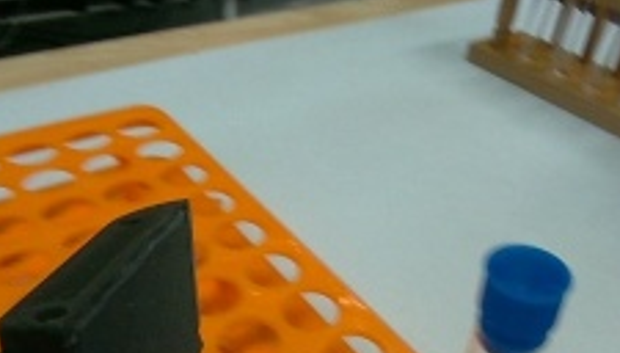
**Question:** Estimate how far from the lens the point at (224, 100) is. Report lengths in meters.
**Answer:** 0.41

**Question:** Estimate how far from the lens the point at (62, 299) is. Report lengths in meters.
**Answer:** 0.07

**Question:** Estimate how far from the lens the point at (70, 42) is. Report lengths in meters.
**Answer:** 2.00

